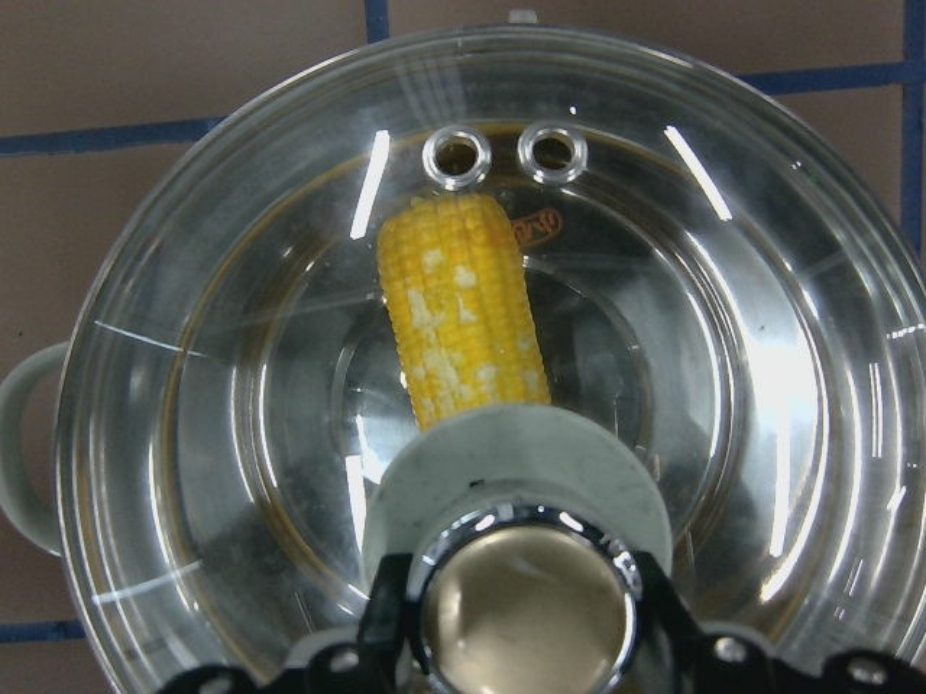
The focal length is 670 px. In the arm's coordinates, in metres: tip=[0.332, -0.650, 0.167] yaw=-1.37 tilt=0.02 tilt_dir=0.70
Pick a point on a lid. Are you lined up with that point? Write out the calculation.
Lid: pixel (725, 295)
Going straight down, the gripper lands at: (517, 593)
Offset right in the image: about 0.078 m
Offset up in the image: about 0.070 m
Image right, in the arm's axes = (cos(yaw), sin(yaw)) = (cos(-1.37), sin(-1.37)) = (0.199, -0.980)
Image up, in the arm's axes = (-sin(yaw), cos(yaw)) = (0.980, 0.199)
Move = offset right * image right + offset up * image up = 0.078 * (0.199, -0.980) + 0.070 * (0.980, 0.199) = (0.084, -0.063) m
Target = tip + move = (0.332, -0.650) + (0.084, -0.063) = (0.416, -0.713) m
Distance to move = sqrt(0.084^2 + (-0.063)^2) = 0.105 m
Lined up (within 0.02 m)? 0.105 >= 0.02, so no
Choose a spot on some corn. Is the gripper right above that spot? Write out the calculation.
Corn: pixel (449, 256)
Going straight down, the gripper lands at: (517, 593)
Offset right in the image: about -0.017 m
Offset up in the image: about 0.084 m
Image right, in the arm's axes = (cos(yaw), sin(yaw)) = (cos(-1.37), sin(-1.37)) = (0.199, -0.980)
Image up, in the arm's axes = (-sin(yaw), cos(yaw)) = (0.980, 0.199)
Move = offset right * image right + offset up * image up = -0.017 * (0.199, -0.980) + 0.084 * (0.980, 0.199) = (0.079, 0.033) m
Target = tip + move = (0.332, -0.650) + (0.079, 0.033) = (0.411, -0.617) m
Distance to move = sqrt(0.079^2 + 0.033^2) = 0.086 m
Lined up (within 0.02 m)? 0.086 >= 0.02, so no
